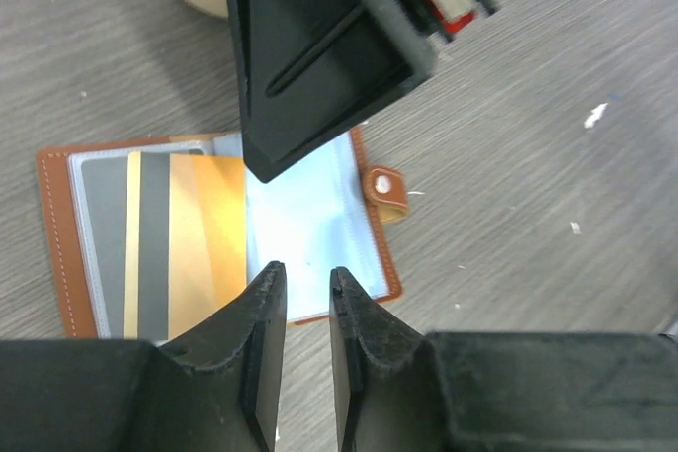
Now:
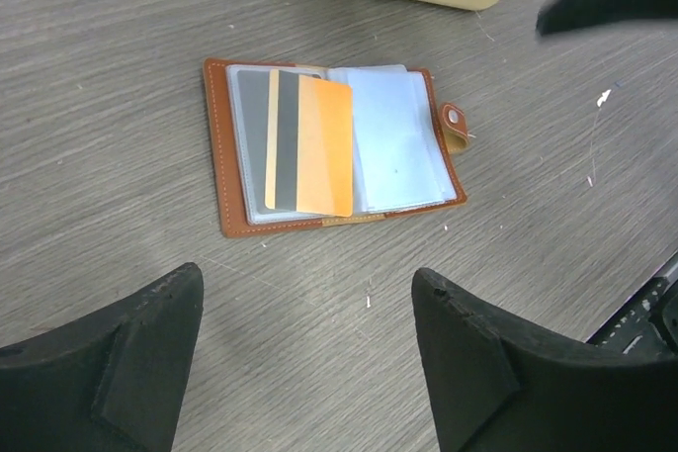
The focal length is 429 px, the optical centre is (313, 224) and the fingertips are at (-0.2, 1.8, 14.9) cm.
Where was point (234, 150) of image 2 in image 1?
[81, 270]
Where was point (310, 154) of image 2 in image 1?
[187, 263]
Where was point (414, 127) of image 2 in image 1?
[334, 198]
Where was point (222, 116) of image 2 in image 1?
[64, 226]
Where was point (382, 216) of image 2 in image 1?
[292, 323]
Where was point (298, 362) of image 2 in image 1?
out of view
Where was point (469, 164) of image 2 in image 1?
[414, 232]
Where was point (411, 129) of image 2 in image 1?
[330, 202]
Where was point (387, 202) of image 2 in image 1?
[298, 307]
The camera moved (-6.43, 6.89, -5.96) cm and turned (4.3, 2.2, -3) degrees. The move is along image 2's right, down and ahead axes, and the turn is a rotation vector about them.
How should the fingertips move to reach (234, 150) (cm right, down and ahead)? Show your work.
In image 1: (81, 270)
Lens distortion: small
With the camera's turn undone = (81, 270) rotated by (-4.3, -2.2, 3) degrees = (54, 291)
Disparity in x = 54 - 234 = -180 px
Pixels from centre = 54 - 313 = -259 px
Depth = (focal length * move right - pixels from centre * move ahead) / disparity = (429 * (-6.43) - (-259) * (-5.96)) / (-180) = (-2758.47 - 1543.64) / (-180) = -4302.11 / (-180) = 23.9 cm
Right of the camera = (x - centre x) * depth / focal length = (234 - 313) * 23.9 / 429 = -4.4 cm
Down from the camera = (y - centre y) * depth / focal length = (150 - 224) * 23.9 / 429 = -4.1 cm
Offset = (right, down, depth) - fingertips = (-4.4, -4.1, 23.9) - (-0.2, 1.8, 14.9) = (-4.2, -5.9, 9.0) cm
Between the fingers? no
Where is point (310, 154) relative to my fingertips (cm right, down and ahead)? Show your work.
In image 1: (187, 263)
Lens distortion: small
With the camera's turn undone = (187, 263) rotated by (-4.3, -2.2, 3) degrees = (165, 289)
Disparity in x = 165 - 310 = -145 px
Pixels from centre = 165 - 313 = -148 px
Depth = (focal length * move right - pixels from centre * move ahead) / disparity = (429 * (-6.43) - (-148) * (-5.96)) / (-145) = (-2758.47 - 882.08) / (-145) = -3640.55 / (-145) = 25.1 cm
Right of the camera = (x - centre x) * depth / focal length = (310 - 313) * 25.1 / 429 = -0.2 cm
Down from the camera = (y - centre y) * depth / focal length = (154 - 224) * 25.1 / 429 = -4.1 cm
Offset = (right, down, depth) - fingertips = (-0.2, -4.1, 25.1) - (-0.2, 1.8, 14.9) = (0.0, -5.9, 10.2) cm
Between the fingers? no
